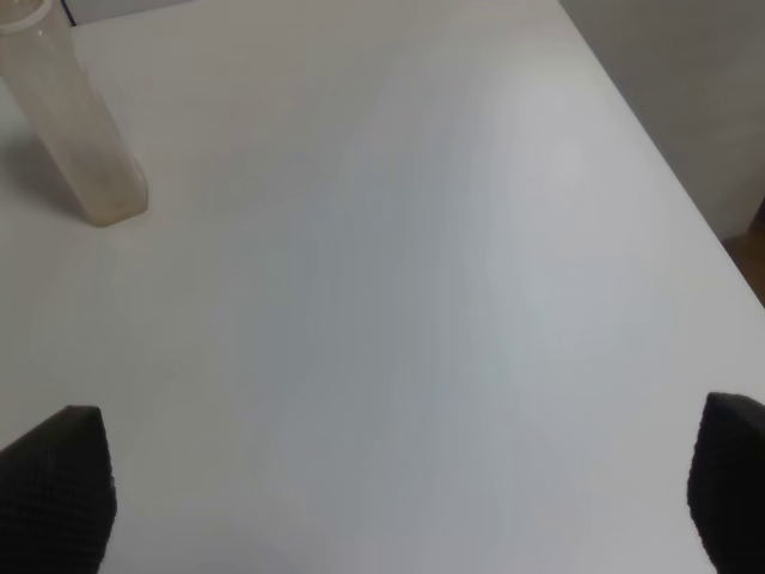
[INFO] required lateral move for the bottle: Left.
[INFO] the bottle along-axis offset from the gripper tips: 338 millimeters.
